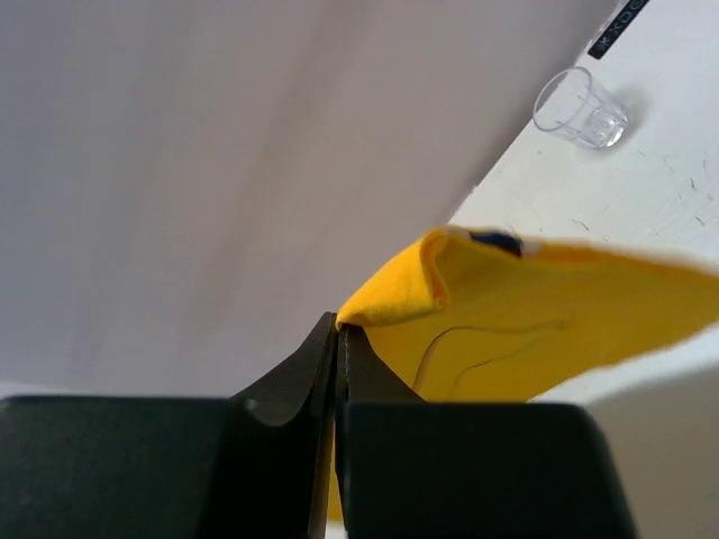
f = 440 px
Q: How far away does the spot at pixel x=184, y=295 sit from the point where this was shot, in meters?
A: 0.862
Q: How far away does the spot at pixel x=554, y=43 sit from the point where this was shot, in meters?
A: 0.658
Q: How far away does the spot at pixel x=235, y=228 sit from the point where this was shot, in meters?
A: 0.779
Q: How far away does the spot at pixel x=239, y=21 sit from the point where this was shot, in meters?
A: 0.570
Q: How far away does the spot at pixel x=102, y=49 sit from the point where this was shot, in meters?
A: 0.565
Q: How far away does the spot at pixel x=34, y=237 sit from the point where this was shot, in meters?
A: 0.721
